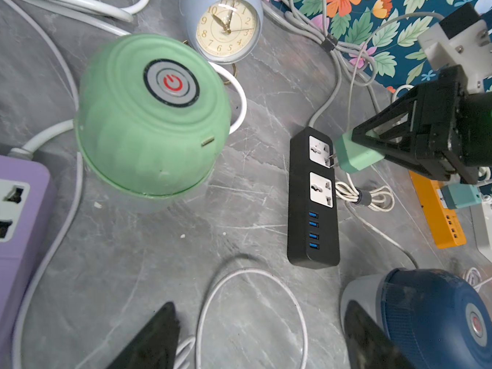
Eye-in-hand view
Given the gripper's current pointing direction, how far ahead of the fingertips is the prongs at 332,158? I'd say 22.7 centimetres.
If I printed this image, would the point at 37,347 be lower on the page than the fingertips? Yes.
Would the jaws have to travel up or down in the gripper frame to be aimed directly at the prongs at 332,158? It's down.
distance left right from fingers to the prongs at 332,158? It's 8.5 centimetres to the right.
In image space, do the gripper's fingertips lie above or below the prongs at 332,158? In the photo, the gripper's fingertips are below the prongs at 332,158.
